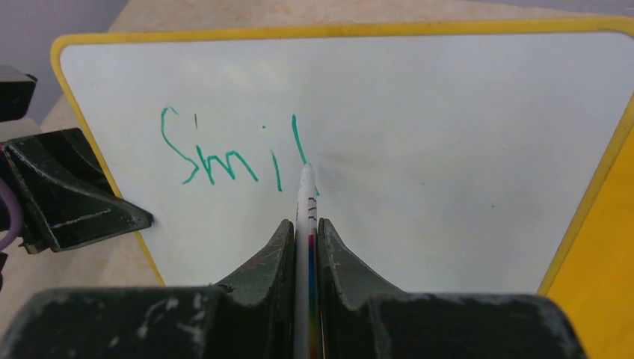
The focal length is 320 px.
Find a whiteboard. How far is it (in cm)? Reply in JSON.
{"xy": [456, 125], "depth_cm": 18.3}
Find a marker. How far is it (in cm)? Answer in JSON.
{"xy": [306, 319], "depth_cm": 9.9}
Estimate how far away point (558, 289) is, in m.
0.28
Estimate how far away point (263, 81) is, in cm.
20.0
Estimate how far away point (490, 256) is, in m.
0.23
